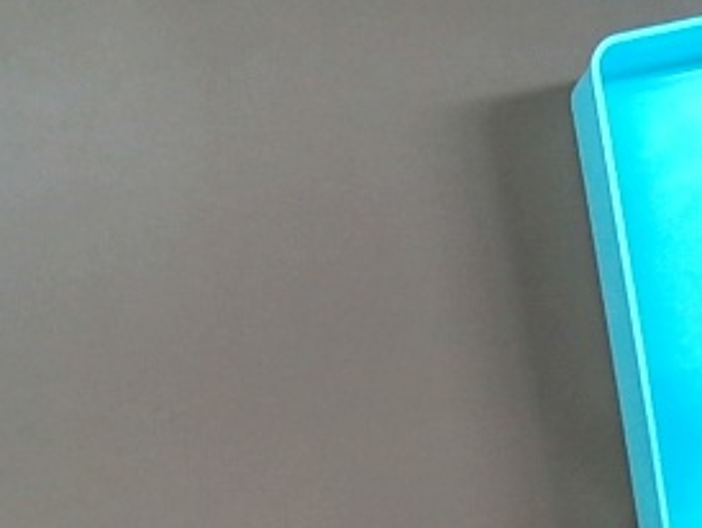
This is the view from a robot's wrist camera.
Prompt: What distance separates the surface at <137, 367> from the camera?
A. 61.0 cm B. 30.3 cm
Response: A

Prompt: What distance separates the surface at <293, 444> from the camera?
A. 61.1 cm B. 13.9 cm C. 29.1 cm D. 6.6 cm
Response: A

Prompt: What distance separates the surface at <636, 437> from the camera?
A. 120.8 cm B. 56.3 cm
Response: B

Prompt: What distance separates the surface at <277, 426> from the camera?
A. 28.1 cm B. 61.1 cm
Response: B

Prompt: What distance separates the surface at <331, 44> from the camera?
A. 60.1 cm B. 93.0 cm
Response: A

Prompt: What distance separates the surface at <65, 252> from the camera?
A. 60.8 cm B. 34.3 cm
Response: A

